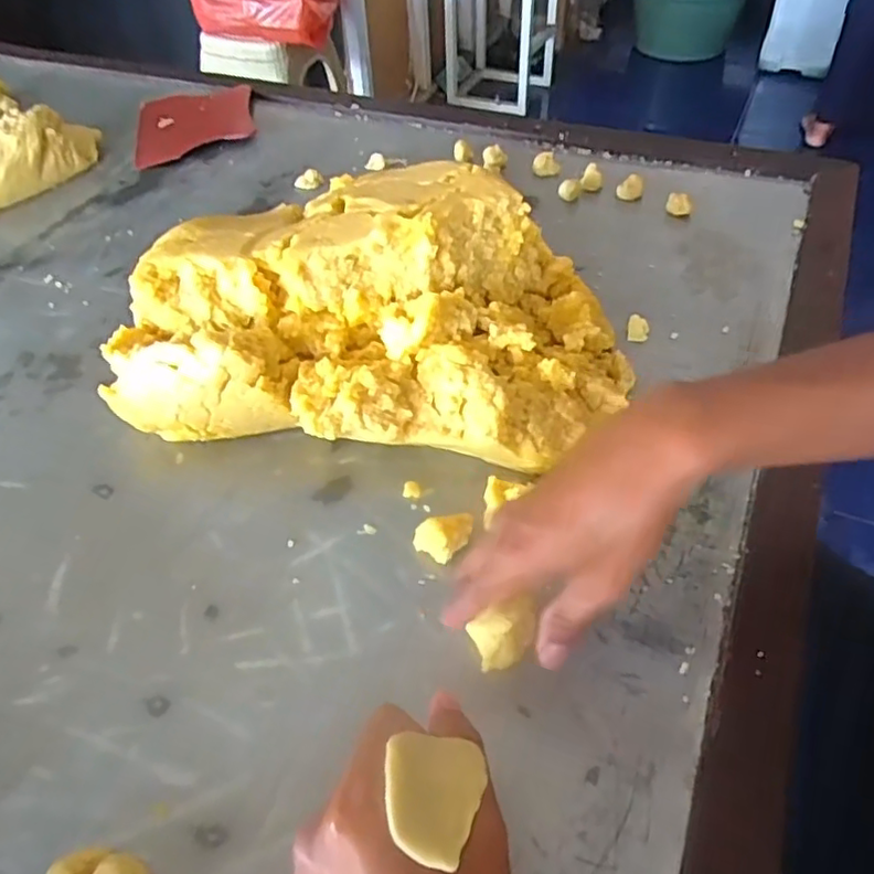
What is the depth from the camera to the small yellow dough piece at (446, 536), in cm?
39.9
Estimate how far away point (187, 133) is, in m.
0.795
